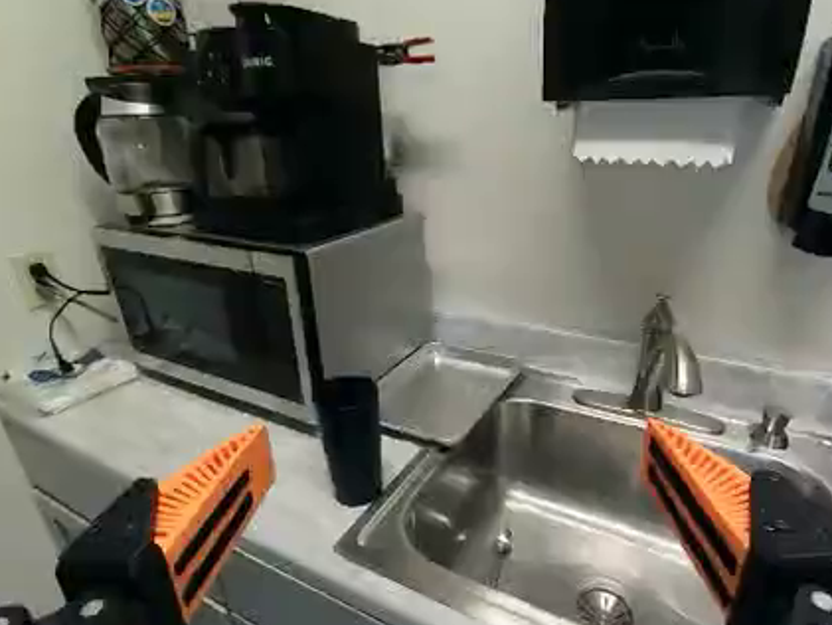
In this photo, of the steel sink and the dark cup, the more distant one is the steel sink.
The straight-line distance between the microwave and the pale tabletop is 19 cm.
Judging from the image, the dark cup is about 17 cm long.
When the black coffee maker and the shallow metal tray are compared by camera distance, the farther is the shallow metal tray.
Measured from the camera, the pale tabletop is 78 cm away.
